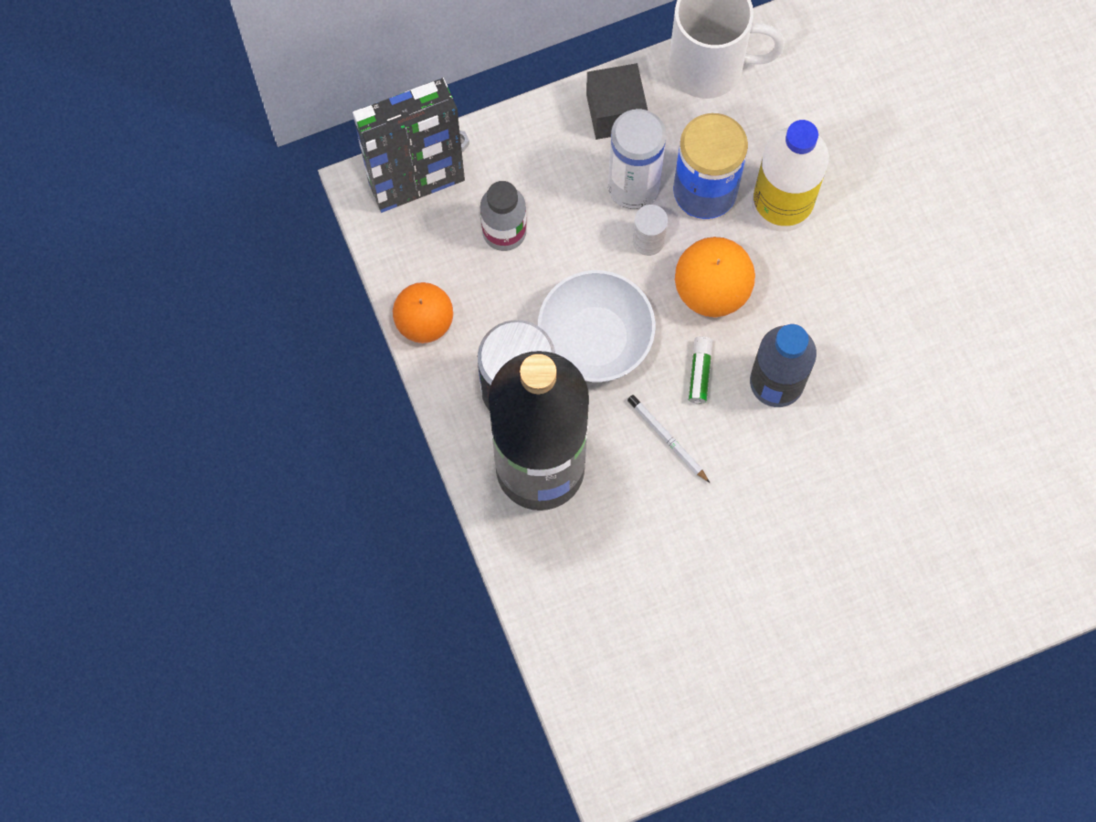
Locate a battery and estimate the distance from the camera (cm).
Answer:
(700, 370), 196.4 cm

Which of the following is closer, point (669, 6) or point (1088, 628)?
point (1088, 628)

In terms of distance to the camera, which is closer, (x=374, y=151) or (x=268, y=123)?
(x=374, y=151)

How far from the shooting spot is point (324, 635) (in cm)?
255.4

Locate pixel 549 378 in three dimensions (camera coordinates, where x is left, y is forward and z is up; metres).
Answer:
(-0.001, 1.655, 0.027)

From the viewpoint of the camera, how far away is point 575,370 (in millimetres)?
1732

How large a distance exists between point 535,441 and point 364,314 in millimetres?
1004

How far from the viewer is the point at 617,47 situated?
2.791m

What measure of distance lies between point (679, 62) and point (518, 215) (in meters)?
0.240

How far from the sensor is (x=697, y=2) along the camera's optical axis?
2017 millimetres

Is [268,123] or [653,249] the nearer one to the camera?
[653,249]

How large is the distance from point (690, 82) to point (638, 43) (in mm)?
772

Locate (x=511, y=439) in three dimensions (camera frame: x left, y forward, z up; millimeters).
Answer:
(32, 1724, -25)

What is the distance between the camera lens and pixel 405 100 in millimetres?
1878

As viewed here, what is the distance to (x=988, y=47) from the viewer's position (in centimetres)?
208.4

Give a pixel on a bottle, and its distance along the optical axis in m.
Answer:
(790,176), 1.905 m

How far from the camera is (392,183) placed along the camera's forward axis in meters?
1.973

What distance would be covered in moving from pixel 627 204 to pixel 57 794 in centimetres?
109.5

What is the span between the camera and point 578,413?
1.717 meters
